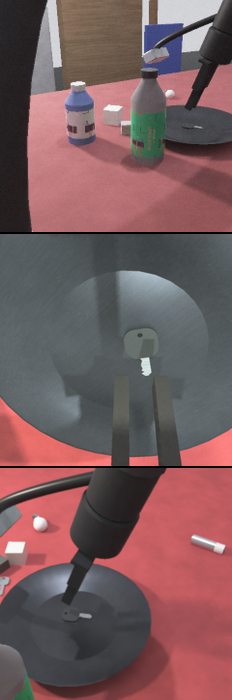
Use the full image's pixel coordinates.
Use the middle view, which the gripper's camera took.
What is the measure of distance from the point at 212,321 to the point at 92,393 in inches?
4.99

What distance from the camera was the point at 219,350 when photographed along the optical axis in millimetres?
163

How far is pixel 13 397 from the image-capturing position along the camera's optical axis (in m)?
0.19

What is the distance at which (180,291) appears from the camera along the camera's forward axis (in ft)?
0.47

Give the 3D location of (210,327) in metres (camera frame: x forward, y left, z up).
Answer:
(0.155, -0.073, 0.018)

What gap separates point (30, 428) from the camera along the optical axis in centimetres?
24.2

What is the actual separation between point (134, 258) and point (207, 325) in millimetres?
75

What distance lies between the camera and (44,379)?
0.19 meters

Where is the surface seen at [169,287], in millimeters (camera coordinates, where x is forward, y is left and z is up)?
(143, -38, 45)

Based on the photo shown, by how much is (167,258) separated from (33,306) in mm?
101

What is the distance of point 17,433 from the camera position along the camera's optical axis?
0.815 ft

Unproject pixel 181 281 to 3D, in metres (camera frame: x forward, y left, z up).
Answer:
(0.139, -0.046, 0.047)

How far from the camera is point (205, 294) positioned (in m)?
0.14

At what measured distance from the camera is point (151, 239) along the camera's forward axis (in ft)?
0.40

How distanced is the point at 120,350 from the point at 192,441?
0.391 feet

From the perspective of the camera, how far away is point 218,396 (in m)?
0.18
